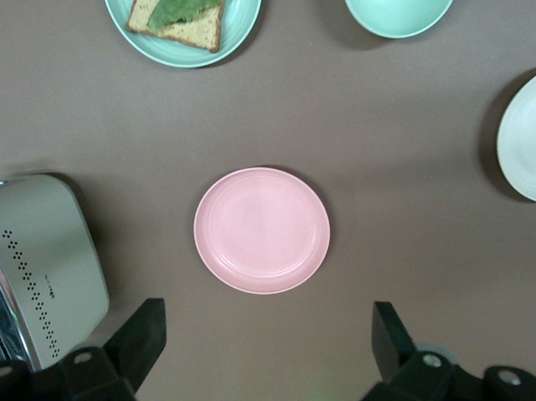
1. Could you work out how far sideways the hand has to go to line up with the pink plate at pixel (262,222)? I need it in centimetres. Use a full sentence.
The arm's lateral step to align the jaws with the pink plate at pixel (262,222) is 3.4 centimetres to the left.
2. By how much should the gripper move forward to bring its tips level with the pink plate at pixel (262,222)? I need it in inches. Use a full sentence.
In the pointing direction, the distance still to close between the jaws and the pink plate at pixel (262,222) is 14.2 inches.
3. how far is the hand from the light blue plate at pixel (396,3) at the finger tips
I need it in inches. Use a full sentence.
The distance separating the light blue plate at pixel (396,3) from the fingertips is 17.1 inches.
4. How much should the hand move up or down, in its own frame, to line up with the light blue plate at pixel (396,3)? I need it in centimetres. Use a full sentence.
In the tool frame, the vertical correction needed to align with the light blue plate at pixel (396,3) is 27.3 centimetres up.
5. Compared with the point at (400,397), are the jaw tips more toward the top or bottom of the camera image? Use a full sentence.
The jaw tips are closer to the top edge than the point at (400,397).
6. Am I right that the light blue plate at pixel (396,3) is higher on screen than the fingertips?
Yes.
